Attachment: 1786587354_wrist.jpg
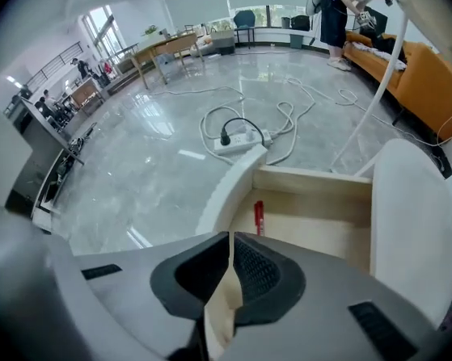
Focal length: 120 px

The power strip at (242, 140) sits 39.8cm from the camera.
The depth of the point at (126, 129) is 71.8cm.
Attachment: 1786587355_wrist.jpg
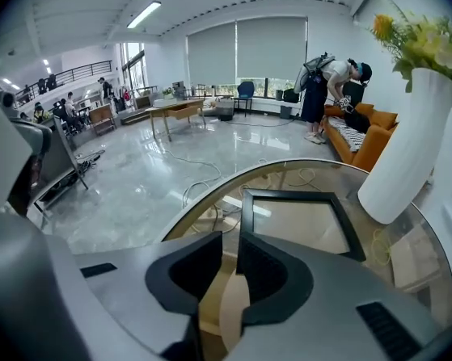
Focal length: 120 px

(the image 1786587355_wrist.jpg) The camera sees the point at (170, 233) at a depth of 14.9cm.
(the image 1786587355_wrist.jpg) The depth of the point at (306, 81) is 114.6cm.
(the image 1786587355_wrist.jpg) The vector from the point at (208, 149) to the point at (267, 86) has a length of 264.4cm.
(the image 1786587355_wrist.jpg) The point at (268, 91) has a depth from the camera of 256.8cm.
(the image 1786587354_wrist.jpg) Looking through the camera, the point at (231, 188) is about 15.6cm away.
